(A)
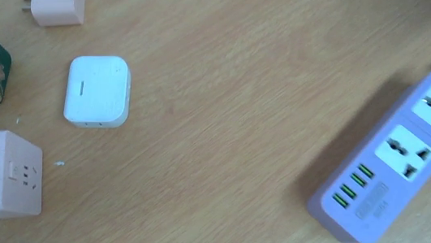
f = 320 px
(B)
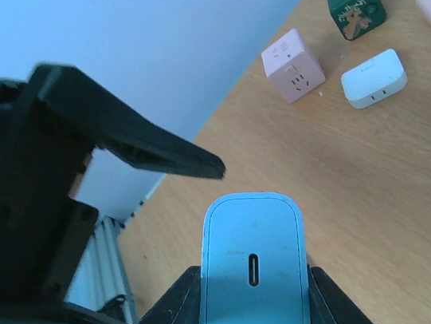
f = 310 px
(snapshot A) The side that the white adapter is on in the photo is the left.
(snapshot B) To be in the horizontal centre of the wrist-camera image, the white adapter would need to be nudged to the left.
